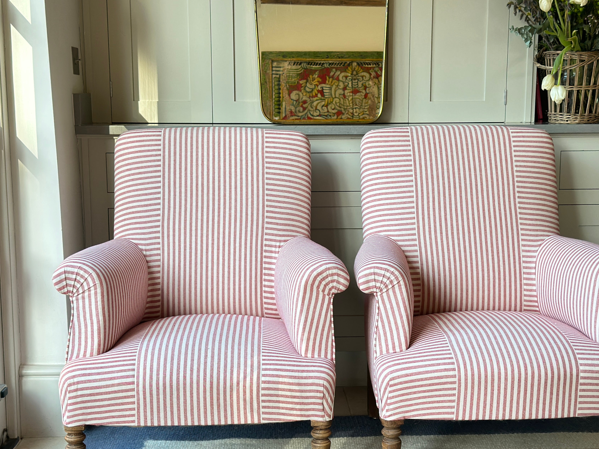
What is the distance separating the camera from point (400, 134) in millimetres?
1978

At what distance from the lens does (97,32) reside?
7.24 ft

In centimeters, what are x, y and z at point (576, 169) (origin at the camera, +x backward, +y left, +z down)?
(-214, -96, -19)

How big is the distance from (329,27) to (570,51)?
2.70 feet

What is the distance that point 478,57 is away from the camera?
7.46 feet

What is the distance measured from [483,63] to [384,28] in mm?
391

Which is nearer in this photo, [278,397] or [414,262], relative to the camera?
[278,397]

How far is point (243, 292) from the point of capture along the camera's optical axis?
185cm

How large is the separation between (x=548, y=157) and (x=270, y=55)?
39.2 inches

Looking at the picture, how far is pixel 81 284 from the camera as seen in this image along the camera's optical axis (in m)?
1.52

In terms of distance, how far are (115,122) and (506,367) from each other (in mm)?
1564

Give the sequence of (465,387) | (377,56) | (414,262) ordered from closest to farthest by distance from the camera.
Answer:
1. (465,387)
2. (414,262)
3. (377,56)

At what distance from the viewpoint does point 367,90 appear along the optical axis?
2.25 metres

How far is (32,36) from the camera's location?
6.03 feet

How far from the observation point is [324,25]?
7.22 feet

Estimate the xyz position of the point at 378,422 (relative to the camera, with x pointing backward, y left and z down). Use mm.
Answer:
(-2001, -255, 639)

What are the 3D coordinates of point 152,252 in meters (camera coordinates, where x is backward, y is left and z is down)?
(-1.86, 0.43, 0.08)

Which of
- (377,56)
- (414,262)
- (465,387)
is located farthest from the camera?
(377,56)

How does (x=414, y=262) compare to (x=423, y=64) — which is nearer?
(x=414, y=262)

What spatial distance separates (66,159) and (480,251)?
131 cm

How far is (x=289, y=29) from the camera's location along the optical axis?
2195 mm

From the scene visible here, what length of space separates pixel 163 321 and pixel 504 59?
5.00 ft
